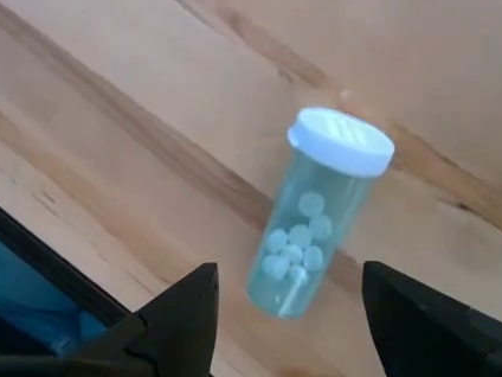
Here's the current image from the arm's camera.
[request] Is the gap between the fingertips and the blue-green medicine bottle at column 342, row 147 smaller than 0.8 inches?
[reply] no
